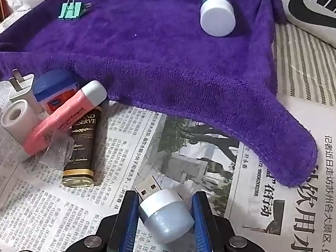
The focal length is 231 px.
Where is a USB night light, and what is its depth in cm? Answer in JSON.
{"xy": [165, 214], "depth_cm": 10.4}
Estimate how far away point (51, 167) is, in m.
0.156
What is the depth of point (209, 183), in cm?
14.0
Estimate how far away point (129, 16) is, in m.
0.266
